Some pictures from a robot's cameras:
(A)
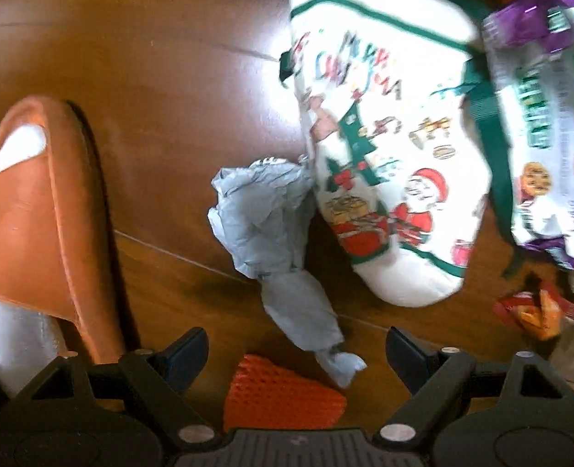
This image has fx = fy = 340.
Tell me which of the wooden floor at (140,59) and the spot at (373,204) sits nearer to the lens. the spot at (373,204)
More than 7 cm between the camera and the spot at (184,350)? yes
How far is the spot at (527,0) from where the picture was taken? approx. 10 cm
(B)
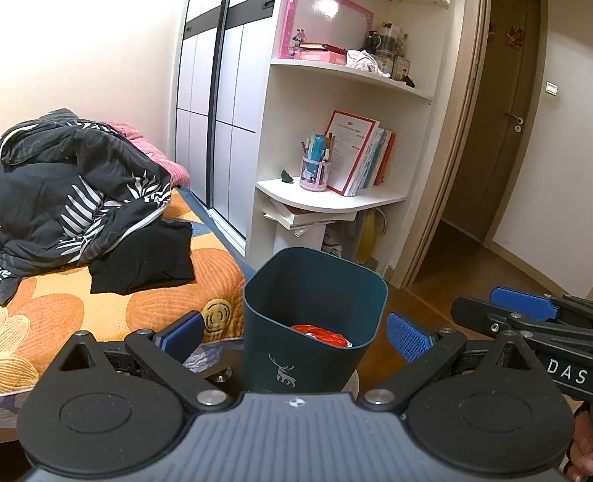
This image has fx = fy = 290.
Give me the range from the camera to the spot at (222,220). approx. 136 cm
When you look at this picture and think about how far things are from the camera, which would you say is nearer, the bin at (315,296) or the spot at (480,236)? the bin at (315,296)
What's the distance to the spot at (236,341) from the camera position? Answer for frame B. approx. 56 cm
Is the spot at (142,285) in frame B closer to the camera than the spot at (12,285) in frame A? no
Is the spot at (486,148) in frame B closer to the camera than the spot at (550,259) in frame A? no
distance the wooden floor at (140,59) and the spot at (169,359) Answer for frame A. approx. 19 cm
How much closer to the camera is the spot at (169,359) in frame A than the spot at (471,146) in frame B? 163 cm
